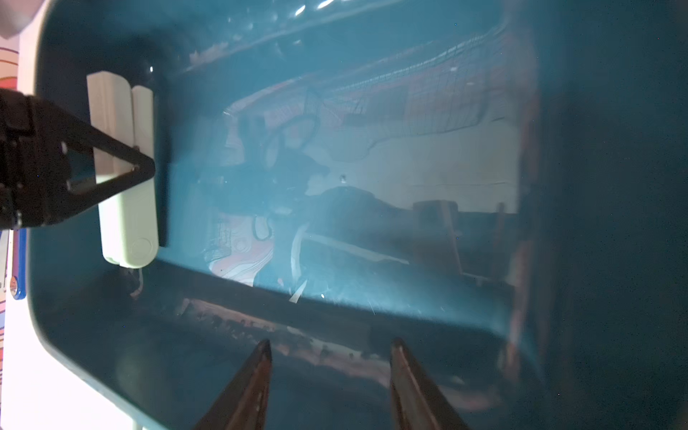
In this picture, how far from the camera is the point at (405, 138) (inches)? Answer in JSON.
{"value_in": 5.5}
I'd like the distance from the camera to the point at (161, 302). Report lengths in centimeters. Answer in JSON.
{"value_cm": 22.2}
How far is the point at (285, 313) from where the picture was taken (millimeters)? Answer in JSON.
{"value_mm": 172}
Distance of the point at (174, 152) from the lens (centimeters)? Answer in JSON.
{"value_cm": 22.3}
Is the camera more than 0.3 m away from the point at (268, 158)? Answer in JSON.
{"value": false}
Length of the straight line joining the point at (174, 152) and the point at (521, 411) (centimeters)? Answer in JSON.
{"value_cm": 29.7}
